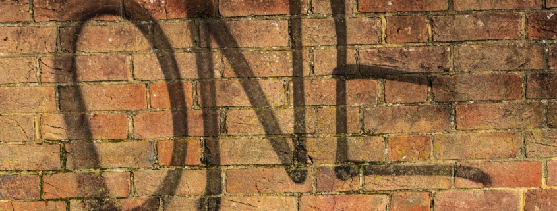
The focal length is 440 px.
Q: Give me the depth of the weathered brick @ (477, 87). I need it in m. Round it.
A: 1.06
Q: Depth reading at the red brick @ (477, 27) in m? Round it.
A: 1.05
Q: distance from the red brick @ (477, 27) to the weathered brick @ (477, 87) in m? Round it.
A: 0.15
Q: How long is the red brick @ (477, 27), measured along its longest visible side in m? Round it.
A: 0.21
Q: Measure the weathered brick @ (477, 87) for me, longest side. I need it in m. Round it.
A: 0.23
